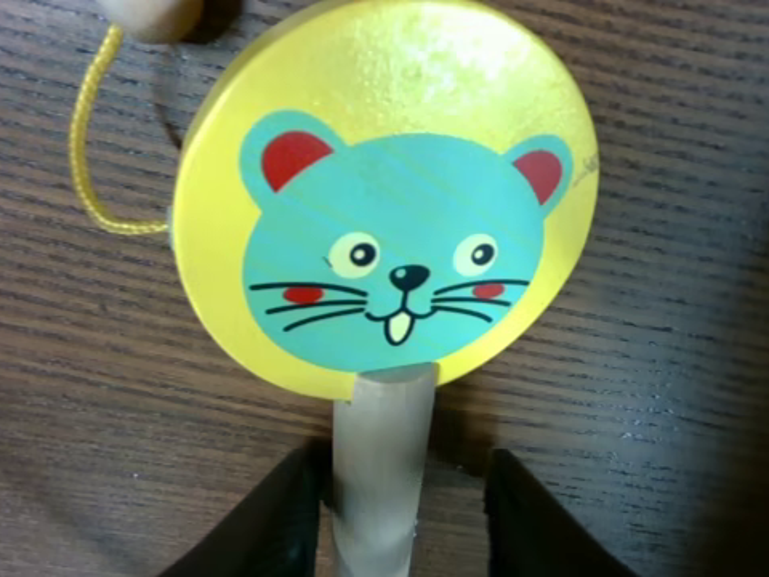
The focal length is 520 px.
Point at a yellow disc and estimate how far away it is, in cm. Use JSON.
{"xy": [390, 175], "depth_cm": 5.6}
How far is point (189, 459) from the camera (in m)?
0.100
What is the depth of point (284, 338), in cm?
6.3
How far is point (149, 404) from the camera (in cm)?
9.4
